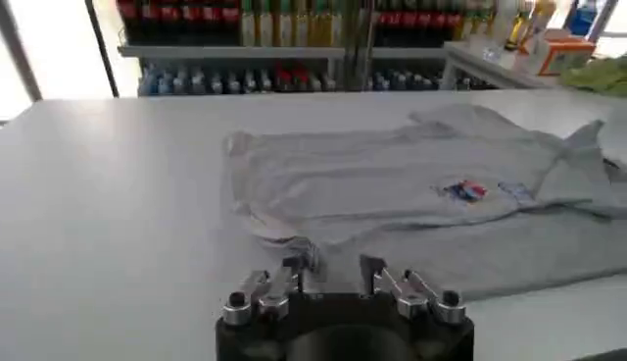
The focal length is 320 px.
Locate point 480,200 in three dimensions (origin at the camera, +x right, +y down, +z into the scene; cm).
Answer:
(20.9, 2.0, 40.5)

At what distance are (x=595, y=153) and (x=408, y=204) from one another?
0.30 metres

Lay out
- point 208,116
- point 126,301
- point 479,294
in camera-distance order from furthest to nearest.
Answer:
point 208,116, point 479,294, point 126,301

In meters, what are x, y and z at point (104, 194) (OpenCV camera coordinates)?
(-0.247, 0.012, 0.377)

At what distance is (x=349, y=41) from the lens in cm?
135.3

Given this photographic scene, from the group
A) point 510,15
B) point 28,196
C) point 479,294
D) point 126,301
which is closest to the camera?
point 126,301

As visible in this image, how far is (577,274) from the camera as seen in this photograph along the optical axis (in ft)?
1.04

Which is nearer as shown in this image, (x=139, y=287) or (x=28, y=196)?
(x=139, y=287)

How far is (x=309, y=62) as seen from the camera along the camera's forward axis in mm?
1561

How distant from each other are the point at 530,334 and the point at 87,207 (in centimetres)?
44.9

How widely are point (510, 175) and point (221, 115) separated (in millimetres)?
476

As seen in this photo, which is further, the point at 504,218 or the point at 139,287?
the point at 504,218

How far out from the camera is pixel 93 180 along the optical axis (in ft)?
1.31

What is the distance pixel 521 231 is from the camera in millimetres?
365

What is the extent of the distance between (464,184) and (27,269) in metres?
0.49

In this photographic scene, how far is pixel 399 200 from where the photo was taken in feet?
1.30

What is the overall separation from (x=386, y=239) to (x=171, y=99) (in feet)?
1.65

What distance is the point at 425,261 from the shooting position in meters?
0.32

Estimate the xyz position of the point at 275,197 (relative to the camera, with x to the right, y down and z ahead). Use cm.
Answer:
(-4.7, 1.6, 39.0)

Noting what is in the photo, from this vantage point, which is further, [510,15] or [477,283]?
[510,15]

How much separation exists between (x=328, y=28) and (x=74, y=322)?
4.431ft

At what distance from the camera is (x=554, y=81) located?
2.993 ft

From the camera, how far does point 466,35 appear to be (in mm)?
1482
